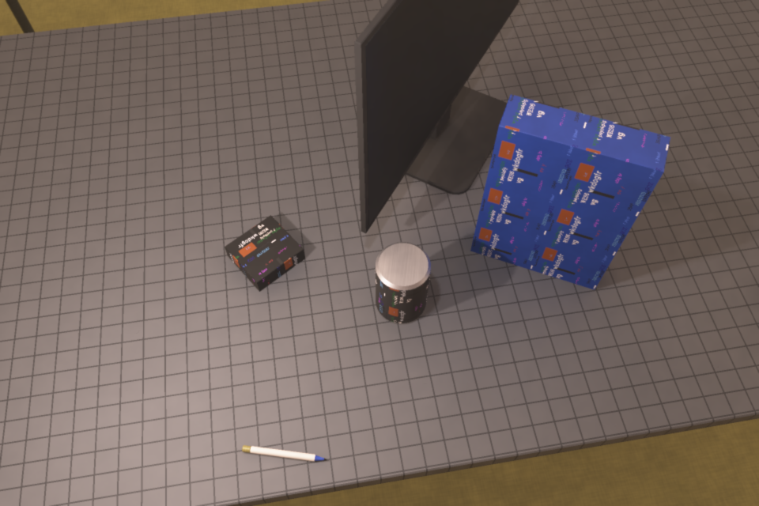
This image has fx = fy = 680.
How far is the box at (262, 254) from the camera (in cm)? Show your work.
Real size ≈ 8.8 cm
Opposite edges: (241, 270), (289, 235)
Size in pixels = √((289 - 241)² + (270 - 235)²) = 59 px
Depth = focal length × real size / size in pixels = 680 × 8.8 / 59 = 101.4 cm
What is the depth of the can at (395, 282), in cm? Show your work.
Real size ≈ 7.0 cm
Opposite edges: (375, 282), (428, 282)
Size in pixels = 428 - 375 = 53 px
Depth = focal length × real size / size in pixels = 680 × 7.0 / 53 = 89.8 cm
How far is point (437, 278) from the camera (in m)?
1.01
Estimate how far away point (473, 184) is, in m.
1.10
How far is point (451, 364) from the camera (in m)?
0.94
